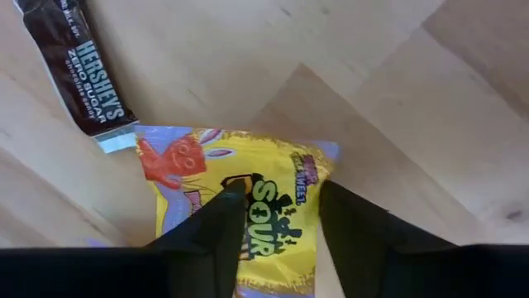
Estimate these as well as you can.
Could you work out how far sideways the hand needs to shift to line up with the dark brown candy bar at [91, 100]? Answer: 0.073 meters to the left.
